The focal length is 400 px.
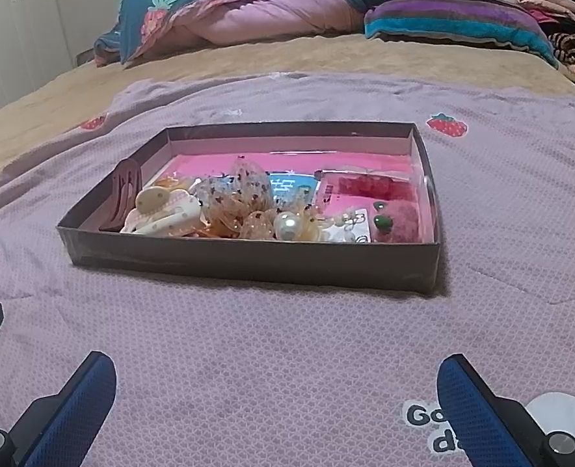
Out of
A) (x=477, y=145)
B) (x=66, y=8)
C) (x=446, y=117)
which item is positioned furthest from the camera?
(x=66, y=8)

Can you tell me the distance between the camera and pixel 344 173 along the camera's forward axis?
0.396 meters

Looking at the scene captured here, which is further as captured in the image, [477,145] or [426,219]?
[477,145]

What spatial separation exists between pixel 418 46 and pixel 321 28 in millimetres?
406

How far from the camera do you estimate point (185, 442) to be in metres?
0.180

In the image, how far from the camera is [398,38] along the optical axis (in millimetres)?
1110

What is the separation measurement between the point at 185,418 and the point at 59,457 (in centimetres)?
13.3

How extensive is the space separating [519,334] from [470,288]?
50 mm

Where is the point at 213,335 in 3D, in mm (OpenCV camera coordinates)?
(-46, 63, 240)

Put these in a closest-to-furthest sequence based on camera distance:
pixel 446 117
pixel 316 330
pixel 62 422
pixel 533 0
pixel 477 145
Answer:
pixel 62 422, pixel 316 330, pixel 477 145, pixel 446 117, pixel 533 0

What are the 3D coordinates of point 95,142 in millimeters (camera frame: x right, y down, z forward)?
(-276, -134, 519)

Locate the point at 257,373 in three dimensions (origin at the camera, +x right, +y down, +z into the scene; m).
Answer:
(-0.017, 0.078, 0.215)

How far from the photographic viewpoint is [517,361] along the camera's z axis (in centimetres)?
19.6

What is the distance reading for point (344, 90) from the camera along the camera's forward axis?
63.8 centimetres

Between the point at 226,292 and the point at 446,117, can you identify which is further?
the point at 446,117

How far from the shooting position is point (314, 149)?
0.449 meters

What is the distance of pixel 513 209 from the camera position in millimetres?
318

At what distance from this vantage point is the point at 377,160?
42.0 centimetres

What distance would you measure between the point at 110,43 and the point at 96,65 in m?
0.161

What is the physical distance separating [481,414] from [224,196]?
25.2 cm

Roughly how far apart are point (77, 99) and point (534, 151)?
1.123 meters

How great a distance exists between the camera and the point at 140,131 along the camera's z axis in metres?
0.548

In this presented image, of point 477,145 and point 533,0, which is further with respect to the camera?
point 533,0
